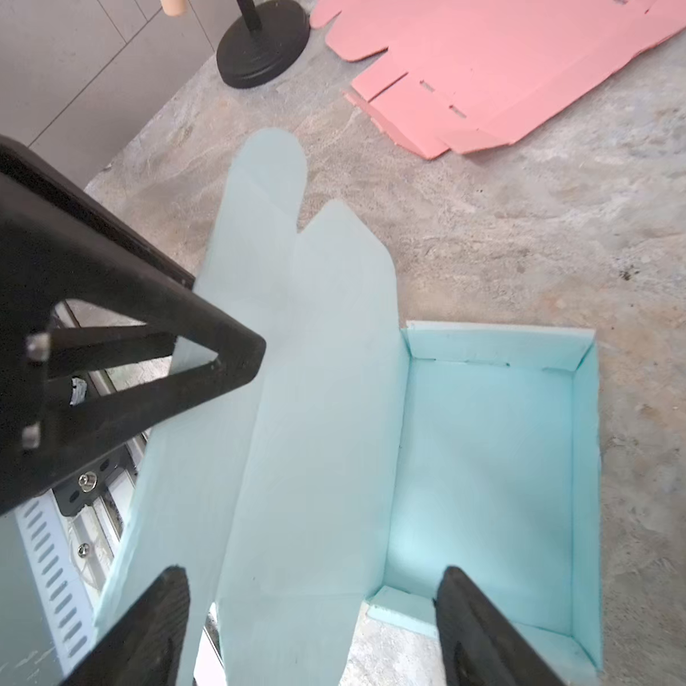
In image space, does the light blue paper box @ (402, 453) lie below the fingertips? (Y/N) N
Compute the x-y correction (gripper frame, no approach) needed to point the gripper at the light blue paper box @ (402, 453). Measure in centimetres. 6.8 right; 7.4 down
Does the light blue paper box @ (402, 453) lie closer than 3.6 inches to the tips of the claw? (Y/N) N
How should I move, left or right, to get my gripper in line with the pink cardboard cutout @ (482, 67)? right
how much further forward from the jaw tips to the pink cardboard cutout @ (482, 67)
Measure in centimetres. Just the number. 34.7
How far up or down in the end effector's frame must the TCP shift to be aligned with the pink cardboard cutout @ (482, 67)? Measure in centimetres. 15.6 up
